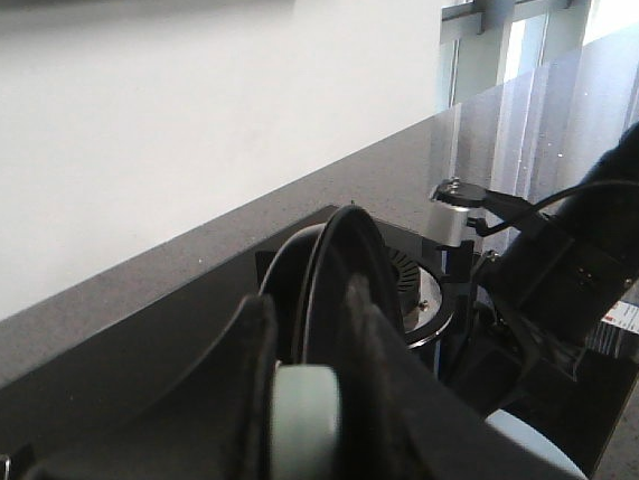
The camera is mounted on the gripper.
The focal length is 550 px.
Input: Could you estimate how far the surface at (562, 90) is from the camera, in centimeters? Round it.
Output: 132 cm.
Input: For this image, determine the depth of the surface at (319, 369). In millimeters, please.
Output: 101 mm.
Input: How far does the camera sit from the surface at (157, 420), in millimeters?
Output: 70 mm.
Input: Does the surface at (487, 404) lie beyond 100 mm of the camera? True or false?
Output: True.
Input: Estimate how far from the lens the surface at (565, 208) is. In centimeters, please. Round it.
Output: 31 cm.
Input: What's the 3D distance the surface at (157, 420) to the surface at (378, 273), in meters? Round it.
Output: 0.20 m.
